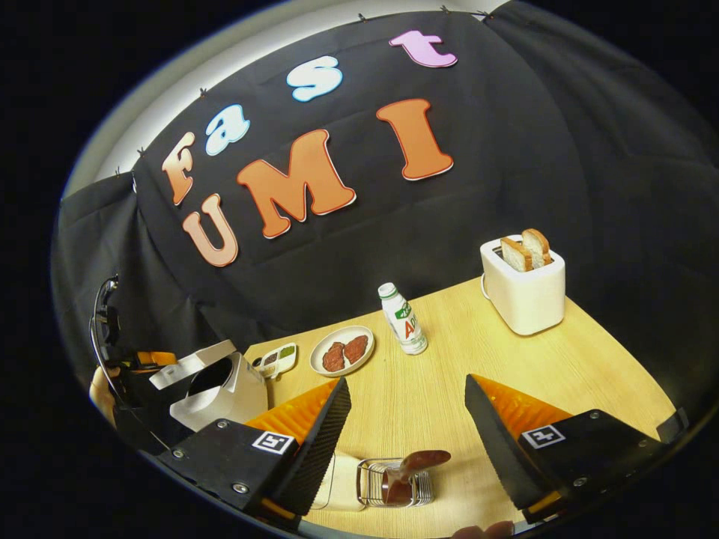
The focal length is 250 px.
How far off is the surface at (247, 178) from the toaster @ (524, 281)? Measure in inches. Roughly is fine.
35 in.
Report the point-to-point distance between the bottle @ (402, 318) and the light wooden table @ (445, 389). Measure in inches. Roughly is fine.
7 in.
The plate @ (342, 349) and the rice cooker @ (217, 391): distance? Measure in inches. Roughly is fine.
15 in.
